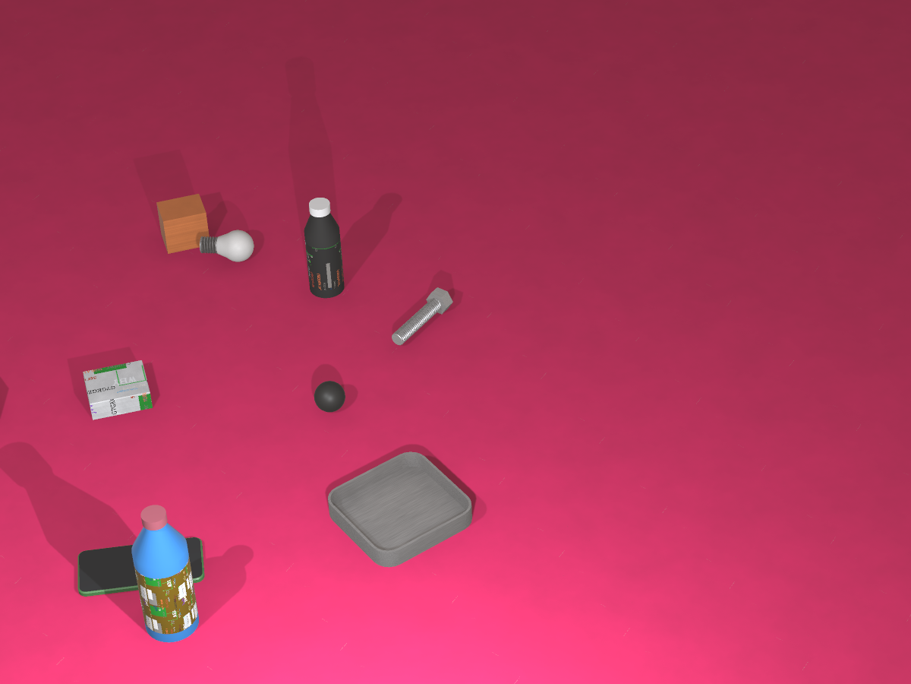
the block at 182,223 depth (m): 3.25
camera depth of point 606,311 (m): 3.13
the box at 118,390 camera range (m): 2.99
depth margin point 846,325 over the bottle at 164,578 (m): 0.49
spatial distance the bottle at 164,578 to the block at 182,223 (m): 0.79
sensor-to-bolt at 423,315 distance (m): 3.11
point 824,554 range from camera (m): 2.75
